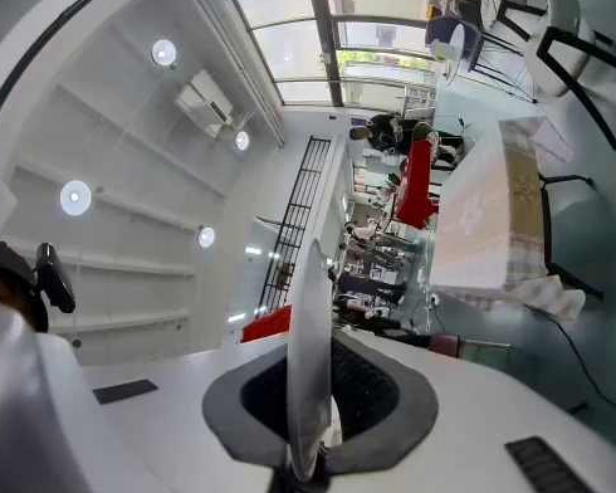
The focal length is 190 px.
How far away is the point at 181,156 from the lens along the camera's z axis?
4.479 m

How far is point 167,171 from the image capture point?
4330 mm

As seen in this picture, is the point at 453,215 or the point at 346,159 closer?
the point at 453,215

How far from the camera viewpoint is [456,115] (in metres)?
2.096

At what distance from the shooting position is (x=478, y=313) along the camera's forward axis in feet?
3.865

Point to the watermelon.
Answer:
(263, 323)

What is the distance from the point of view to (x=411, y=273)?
3.444m

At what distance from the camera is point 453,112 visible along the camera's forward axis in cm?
224.8

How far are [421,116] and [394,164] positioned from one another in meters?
1.907

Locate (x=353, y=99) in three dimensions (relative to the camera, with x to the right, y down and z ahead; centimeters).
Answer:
(121.5, -411.6, 442.7)

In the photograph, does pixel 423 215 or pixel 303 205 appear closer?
pixel 423 215

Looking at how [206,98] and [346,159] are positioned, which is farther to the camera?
[346,159]

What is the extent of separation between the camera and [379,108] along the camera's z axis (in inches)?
173.40

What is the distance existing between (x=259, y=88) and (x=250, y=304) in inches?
321.98

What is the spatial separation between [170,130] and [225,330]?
7.027m

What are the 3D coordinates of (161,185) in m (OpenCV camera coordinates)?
(-3.892, -1.547, 4.307)

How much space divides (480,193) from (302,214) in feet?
18.226

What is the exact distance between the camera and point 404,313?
3.261 metres
